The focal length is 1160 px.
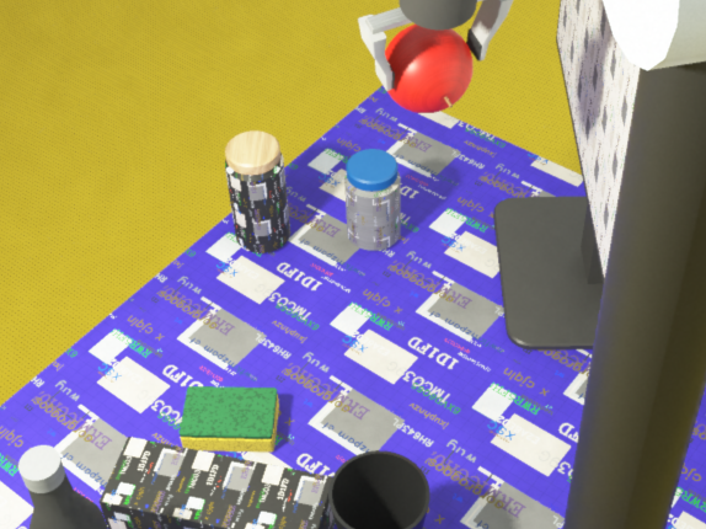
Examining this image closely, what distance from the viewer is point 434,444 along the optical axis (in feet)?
3.659

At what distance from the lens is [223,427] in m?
1.102

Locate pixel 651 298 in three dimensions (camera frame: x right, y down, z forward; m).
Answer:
(0.127, 0.014, 0.494)

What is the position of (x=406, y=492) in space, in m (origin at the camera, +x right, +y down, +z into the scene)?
(0.046, 0.197, 1.003)

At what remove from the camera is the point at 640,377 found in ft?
1.741

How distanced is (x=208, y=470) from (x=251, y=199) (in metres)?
0.324

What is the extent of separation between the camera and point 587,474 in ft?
1.987

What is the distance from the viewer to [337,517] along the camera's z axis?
3.098 ft

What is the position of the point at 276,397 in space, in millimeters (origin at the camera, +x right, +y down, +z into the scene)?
(-75, 129, 1125)

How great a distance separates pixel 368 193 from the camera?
4.027 feet

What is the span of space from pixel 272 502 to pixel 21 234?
176.8 centimetres

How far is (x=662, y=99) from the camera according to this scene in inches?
16.88

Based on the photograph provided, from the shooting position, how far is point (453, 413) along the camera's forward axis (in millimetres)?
1139

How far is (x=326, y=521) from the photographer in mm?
1015

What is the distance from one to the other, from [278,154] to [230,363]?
22.4 cm

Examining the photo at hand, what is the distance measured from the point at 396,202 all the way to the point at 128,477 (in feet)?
1.384
